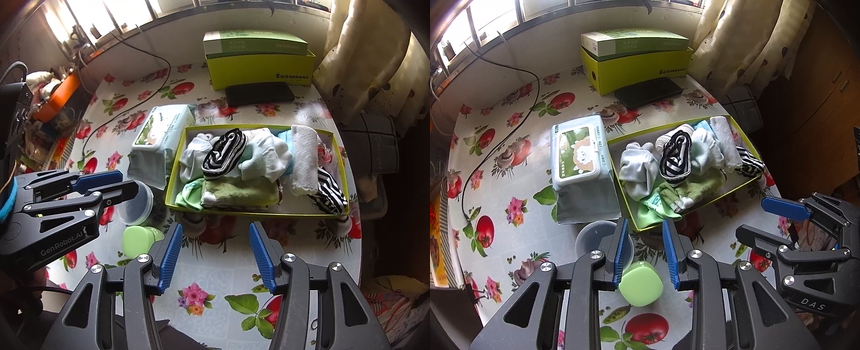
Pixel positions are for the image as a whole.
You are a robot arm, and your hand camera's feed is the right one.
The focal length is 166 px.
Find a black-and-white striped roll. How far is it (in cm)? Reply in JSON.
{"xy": [676, 159], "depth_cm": 22.2}
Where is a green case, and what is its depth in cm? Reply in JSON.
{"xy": [641, 285], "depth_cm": 16.2}
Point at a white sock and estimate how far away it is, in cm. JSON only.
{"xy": [704, 150], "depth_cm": 23.0}
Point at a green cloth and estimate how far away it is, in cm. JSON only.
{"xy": [690, 189], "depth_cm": 22.1}
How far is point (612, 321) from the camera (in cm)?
18.4
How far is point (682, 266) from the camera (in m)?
0.073
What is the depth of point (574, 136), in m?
0.225
